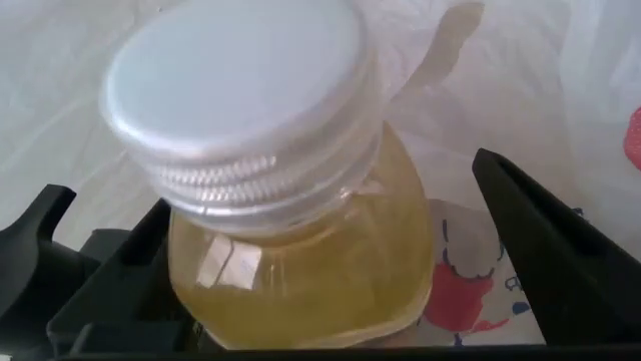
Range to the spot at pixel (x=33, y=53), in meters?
The camera is 0.143 m from the spot at pixel (x=33, y=53).
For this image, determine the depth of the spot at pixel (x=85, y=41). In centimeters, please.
It's about 15.7 cm away.
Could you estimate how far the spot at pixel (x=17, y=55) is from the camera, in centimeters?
It's about 14.0 cm away.
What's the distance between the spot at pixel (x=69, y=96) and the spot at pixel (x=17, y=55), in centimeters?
About 2.3 cm.
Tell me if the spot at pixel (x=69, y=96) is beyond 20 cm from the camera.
no
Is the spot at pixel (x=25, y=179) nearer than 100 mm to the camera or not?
no
